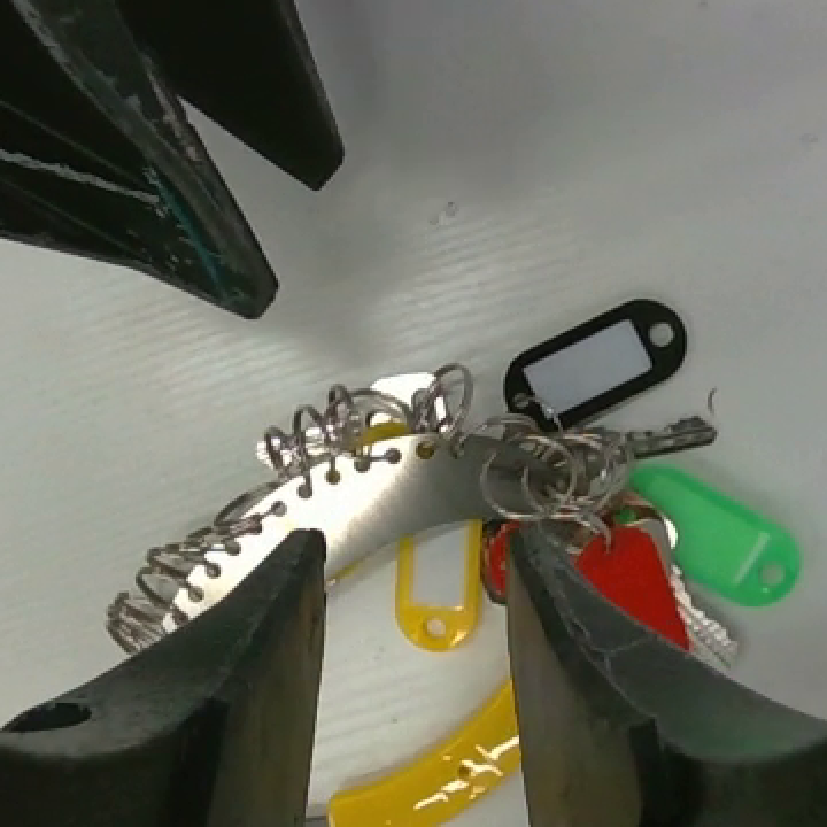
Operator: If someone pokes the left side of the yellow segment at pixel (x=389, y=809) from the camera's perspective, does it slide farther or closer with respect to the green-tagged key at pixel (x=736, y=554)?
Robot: Closer.
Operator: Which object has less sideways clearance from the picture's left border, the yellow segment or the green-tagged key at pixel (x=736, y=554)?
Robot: The yellow segment.
